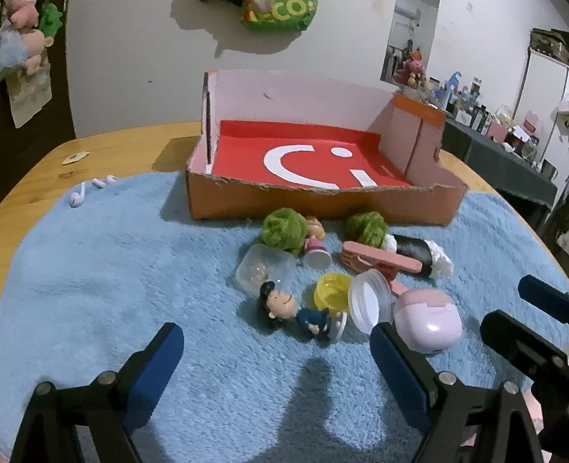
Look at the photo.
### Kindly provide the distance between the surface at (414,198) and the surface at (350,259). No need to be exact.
0.09 metres

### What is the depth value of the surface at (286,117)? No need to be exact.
0.36 metres

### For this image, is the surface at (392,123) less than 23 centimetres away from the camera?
nope

